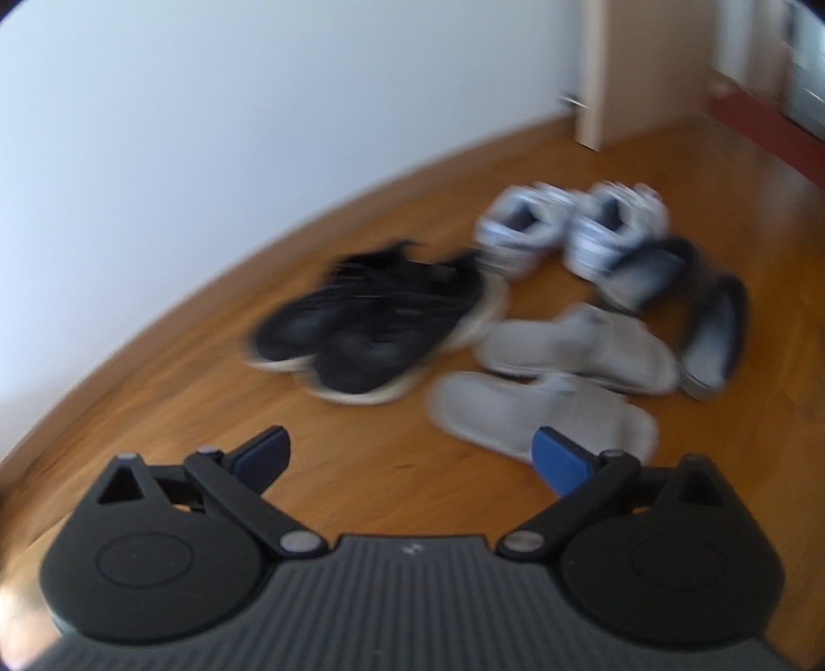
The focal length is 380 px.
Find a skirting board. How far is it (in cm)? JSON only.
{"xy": [256, 269], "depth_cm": 58.1}
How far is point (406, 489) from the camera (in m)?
0.362
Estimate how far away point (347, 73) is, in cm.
47.0
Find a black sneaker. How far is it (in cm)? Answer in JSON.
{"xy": [370, 362], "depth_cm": 42.3}
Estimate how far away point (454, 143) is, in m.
0.660
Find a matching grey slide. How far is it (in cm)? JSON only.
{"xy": [608, 348], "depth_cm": 37.7}
